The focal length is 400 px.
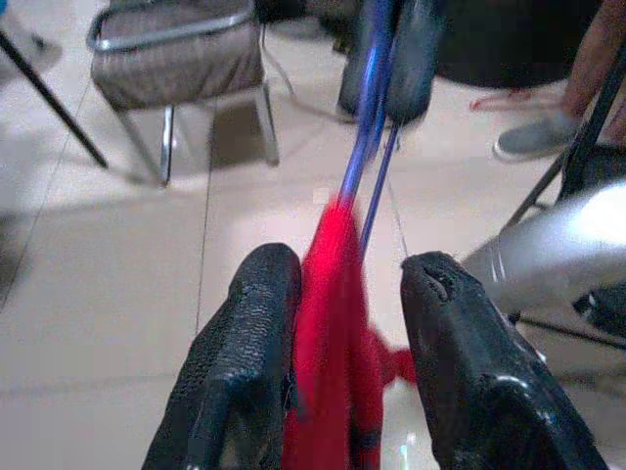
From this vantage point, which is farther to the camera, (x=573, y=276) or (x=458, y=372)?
(x=573, y=276)

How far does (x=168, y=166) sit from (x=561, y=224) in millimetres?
1126

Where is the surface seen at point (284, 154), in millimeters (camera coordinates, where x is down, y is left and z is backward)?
(-269, 107, -1271)

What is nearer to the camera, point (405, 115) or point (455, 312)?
point (455, 312)

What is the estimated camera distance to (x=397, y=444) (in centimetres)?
80.9

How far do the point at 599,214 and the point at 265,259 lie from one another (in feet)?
1.256

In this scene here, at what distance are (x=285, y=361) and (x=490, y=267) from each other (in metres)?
0.449

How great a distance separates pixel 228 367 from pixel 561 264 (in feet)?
1.342

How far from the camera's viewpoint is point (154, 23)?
994mm

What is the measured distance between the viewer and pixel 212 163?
126.7 cm

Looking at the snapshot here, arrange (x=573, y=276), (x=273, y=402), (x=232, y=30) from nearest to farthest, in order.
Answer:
(x=273, y=402) < (x=573, y=276) < (x=232, y=30)

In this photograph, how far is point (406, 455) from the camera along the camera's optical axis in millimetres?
798

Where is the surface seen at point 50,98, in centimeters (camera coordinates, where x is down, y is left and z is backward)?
(-38.2, 72.8, -107.1)

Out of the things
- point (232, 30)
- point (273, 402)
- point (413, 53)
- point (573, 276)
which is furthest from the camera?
point (232, 30)

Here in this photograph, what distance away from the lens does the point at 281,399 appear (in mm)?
63

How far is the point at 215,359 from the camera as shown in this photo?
6.0cm

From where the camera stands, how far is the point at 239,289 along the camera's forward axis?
0.238 ft

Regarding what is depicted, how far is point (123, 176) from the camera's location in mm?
1258

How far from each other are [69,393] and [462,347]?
1094mm

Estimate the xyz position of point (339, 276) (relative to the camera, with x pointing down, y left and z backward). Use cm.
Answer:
(0.9, -0.5, -9.1)

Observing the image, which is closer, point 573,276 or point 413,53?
point 413,53

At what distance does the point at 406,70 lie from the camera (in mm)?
123
